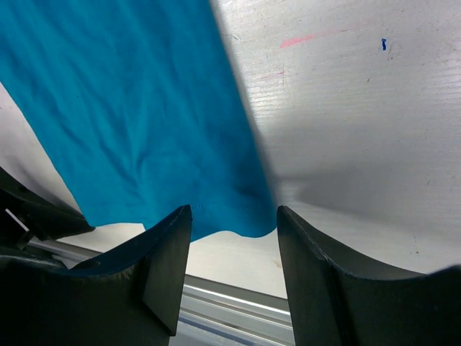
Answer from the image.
### Is the teal fabric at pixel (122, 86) to the gripper's left or to its right?
Left.

### Along the approach axis only, how far from the fingertips to the teal fabric?
About 2.6 inches.

